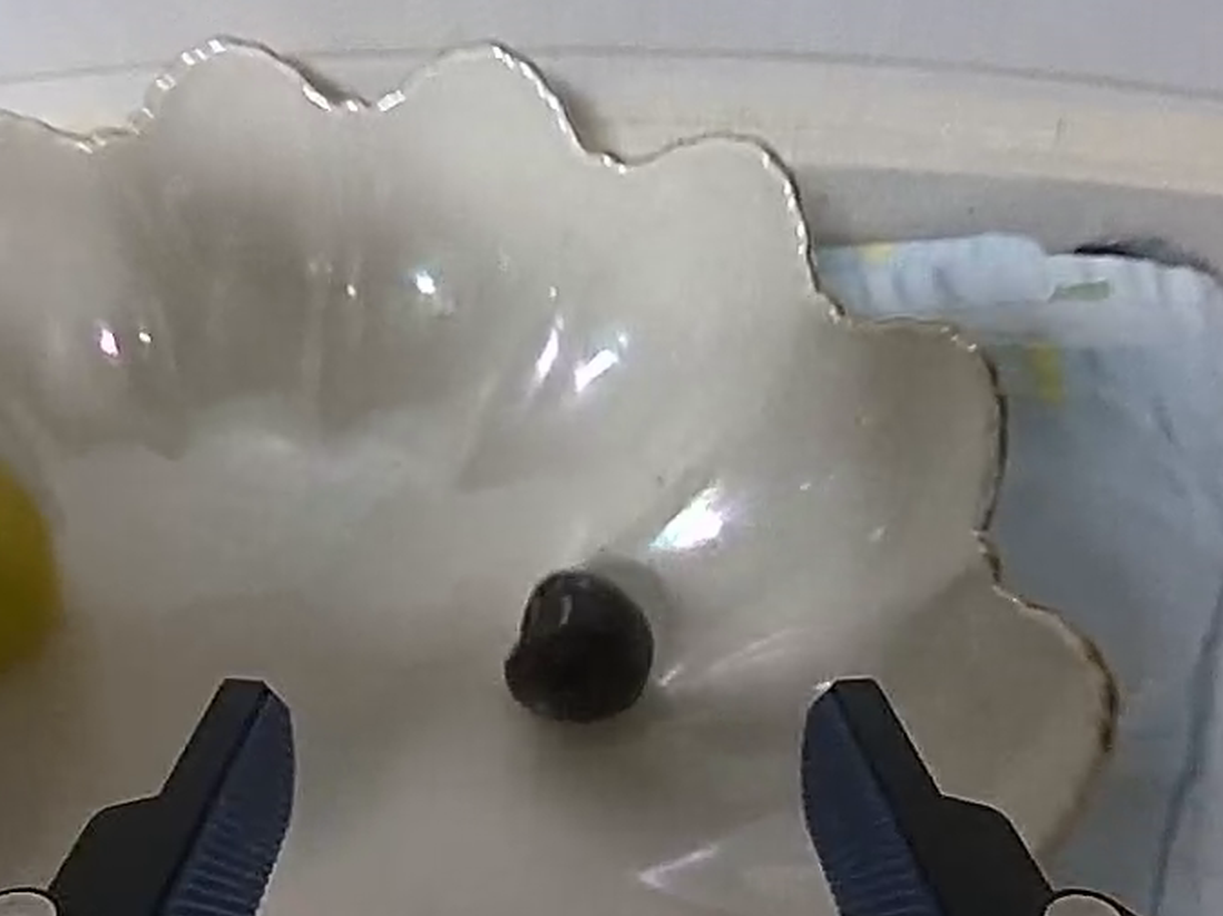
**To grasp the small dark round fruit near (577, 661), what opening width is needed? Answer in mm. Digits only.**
25

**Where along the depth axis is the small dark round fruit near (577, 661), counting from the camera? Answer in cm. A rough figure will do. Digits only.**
20

